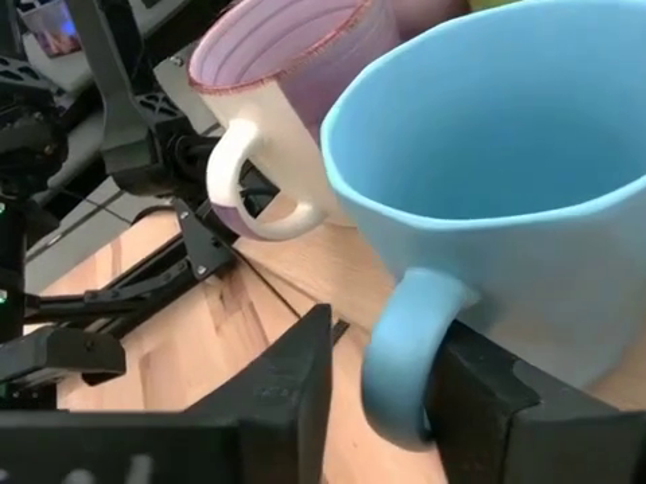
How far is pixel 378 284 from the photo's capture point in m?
0.20

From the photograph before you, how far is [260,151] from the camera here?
6.55 inches

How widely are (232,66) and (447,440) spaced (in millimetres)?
170

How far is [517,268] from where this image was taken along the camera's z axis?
0.264 feet

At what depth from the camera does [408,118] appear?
4.87 inches

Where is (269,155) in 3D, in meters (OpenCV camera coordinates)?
(-0.020, -0.034, 0.169)

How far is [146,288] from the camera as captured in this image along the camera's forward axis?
1.573 feet

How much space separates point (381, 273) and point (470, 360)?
5.17 inches

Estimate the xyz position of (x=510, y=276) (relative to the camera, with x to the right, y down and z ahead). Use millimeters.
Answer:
(36, 7, 83)

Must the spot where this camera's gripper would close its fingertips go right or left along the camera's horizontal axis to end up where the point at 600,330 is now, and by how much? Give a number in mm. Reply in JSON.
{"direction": "right", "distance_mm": 53}

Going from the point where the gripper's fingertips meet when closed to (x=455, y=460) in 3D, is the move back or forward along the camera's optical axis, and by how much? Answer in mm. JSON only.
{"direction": "back", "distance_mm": 30}

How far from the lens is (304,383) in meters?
0.07

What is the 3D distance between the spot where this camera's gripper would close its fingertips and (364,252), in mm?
108

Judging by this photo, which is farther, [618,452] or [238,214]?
[238,214]

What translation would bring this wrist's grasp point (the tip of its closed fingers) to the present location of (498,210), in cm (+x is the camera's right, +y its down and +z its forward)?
(4.5, -3.0, 3.4)

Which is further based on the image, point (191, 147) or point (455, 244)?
point (191, 147)

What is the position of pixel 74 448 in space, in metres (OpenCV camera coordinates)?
(-0.020, 0.016, 0.035)

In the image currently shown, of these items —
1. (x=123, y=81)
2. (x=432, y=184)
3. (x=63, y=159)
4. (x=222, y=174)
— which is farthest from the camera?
(x=123, y=81)

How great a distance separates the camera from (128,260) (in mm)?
558

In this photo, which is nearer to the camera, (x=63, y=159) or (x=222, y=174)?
(x=222, y=174)

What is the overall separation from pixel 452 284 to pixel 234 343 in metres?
0.36

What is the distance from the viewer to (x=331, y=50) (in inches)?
6.08

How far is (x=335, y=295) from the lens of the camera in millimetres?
210

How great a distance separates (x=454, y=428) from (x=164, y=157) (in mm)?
353

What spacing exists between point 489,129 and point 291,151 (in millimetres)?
73

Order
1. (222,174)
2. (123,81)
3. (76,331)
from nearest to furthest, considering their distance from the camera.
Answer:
(222,174)
(76,331)
(123,81)

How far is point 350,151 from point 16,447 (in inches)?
3.58
